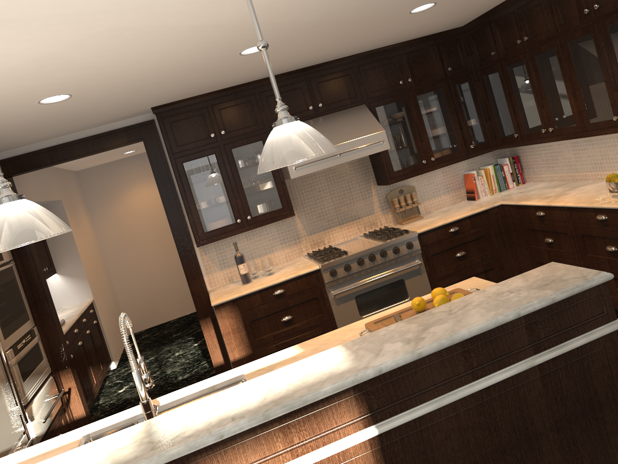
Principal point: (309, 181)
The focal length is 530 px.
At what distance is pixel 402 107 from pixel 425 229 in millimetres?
1186

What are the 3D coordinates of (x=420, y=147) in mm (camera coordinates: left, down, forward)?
(-1059, -322, 5069)

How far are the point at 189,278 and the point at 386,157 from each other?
2.13m

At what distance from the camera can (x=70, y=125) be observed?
4241mm

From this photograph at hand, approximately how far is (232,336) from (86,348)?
2210mm

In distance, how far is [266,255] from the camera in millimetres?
5015

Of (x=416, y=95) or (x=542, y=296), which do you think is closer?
(x=542, y=296)

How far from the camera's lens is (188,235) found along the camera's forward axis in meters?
4.85

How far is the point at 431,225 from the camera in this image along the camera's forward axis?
15.6 ft

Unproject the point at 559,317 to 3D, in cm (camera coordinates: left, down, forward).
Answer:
(-91, 49, 194)

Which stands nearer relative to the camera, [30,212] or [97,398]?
[30,212]

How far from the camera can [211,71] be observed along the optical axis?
3.80 metres

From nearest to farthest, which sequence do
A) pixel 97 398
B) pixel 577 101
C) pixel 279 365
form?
pixel 279 365, pixel 577 101, pixel 97 398

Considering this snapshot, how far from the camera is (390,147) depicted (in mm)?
5006

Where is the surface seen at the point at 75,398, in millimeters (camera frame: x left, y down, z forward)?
(2024, 1875, 4613)

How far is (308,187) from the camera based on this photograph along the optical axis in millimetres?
5121

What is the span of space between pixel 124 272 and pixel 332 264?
474cm

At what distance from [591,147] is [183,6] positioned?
12.1 ft

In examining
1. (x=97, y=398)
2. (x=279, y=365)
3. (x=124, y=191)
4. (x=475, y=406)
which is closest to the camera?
(x=475, y=406)

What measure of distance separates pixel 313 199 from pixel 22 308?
2.62 meters

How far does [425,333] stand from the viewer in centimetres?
190

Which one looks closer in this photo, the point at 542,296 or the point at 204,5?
the point at 542,296

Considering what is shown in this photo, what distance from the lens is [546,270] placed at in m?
2.17
